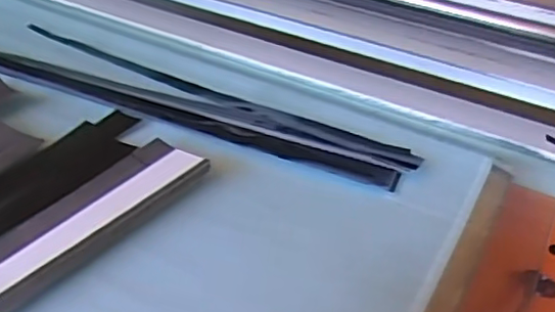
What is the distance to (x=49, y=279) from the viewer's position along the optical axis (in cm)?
64.0

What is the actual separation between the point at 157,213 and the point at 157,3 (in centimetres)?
65.2

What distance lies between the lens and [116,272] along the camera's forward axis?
0.668 meters

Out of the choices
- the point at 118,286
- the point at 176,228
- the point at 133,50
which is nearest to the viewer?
the point at 118,286

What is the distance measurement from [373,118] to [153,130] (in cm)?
33.4

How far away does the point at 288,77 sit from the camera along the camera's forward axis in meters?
1.083

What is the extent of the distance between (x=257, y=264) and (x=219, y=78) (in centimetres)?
46.2

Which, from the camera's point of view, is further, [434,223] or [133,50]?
[133,50]

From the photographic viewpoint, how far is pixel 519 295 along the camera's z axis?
1.001m

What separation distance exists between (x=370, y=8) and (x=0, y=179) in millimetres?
566

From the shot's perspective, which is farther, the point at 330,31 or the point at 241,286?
the point at 330,31

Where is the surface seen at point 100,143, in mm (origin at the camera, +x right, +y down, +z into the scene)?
(-242, -17, 871)

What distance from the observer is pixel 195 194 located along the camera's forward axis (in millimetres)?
776

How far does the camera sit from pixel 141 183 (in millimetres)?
764

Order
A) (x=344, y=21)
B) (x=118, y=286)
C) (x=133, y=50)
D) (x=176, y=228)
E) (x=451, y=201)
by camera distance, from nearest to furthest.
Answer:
(x=118, y=286), (x=176, y=228), (x=451, y=201), (x=344, y=21), (x=133, y=50)

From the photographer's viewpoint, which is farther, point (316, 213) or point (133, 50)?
point (133, 50)

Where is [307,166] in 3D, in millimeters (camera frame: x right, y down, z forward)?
(39, 13, 825)

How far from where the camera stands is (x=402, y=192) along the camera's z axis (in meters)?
0.813

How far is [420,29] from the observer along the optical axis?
3.022 feet

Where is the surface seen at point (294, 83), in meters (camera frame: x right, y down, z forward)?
(0.030, -0.123, 1.070)

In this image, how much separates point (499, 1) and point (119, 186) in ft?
1.871

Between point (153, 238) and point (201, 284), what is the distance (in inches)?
3.06

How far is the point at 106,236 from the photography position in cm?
69.1
